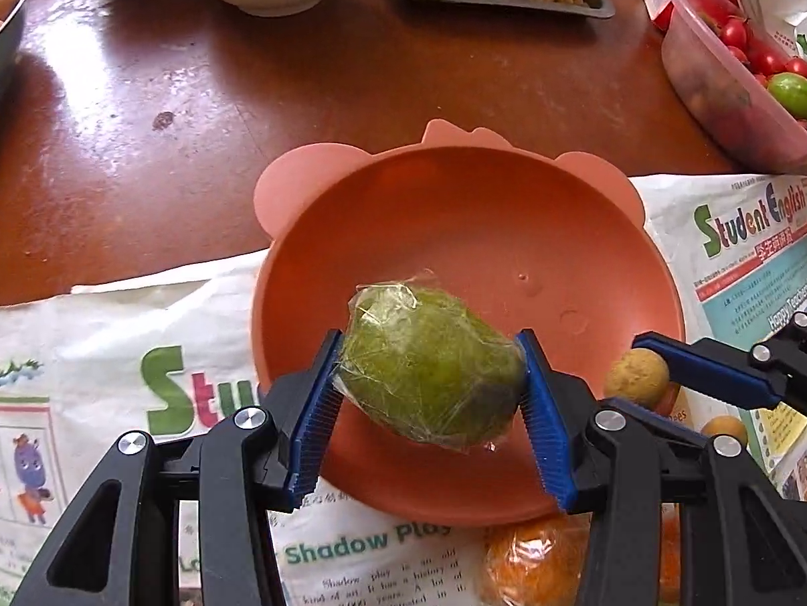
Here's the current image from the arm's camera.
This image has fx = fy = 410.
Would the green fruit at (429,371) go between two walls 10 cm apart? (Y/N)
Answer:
Y
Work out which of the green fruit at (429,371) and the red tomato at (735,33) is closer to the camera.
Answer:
The green fruit
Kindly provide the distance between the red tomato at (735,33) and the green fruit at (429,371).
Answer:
395 mm
